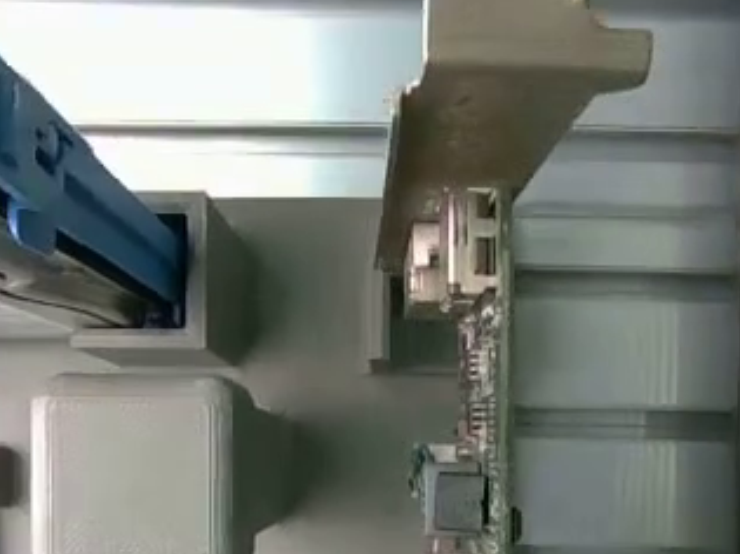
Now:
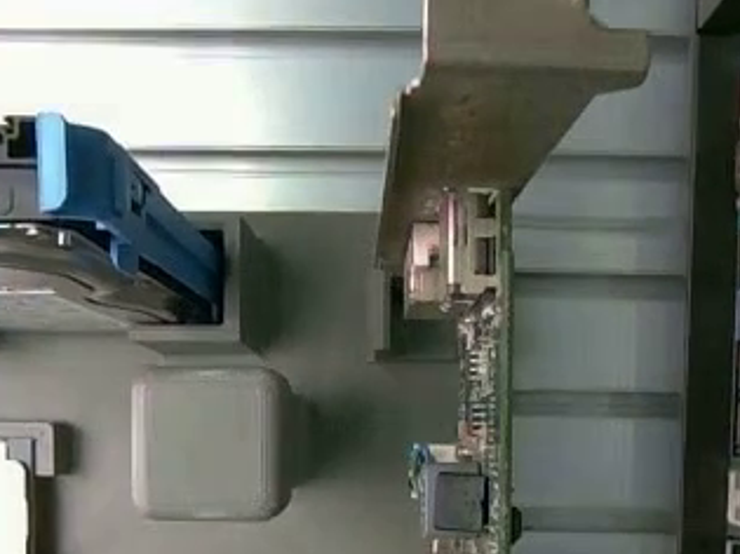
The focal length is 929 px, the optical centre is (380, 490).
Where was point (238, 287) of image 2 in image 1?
[204, 283]
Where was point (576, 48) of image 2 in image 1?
moved
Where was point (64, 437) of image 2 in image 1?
[1, 464]
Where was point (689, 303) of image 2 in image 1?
out of view
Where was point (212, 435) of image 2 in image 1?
[140, 469]
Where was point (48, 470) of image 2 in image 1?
out of view
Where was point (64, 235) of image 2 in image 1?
out of view
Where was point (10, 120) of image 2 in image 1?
out of view
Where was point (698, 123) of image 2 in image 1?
out of view
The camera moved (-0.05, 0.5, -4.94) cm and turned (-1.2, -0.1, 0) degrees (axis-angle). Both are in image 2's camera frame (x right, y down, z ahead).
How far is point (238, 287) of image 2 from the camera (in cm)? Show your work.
Same point in image 1: (204, 283)
Lens distortion: small
Corrected for the turn = (204, 283) rotated by (1.2, 0.1, 0) degrees = (205, 263)
Disparity in x = 205 - 238 = -33 px
Pixels from centre = 205 - 380 = -175 px
Depth = (focal length * move right - pixels from centre * move ahead) / disparity = (929 * (-0.05) - (-175) * (-4.94)) / (-33) = (-46.45 - 864.5) / (-33) = -910.95 / (-33) = 27.6 cm
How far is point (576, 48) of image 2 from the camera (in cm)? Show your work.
Same point in image 1: it moved, so can't triangulate
Depth: about 10.0 cm
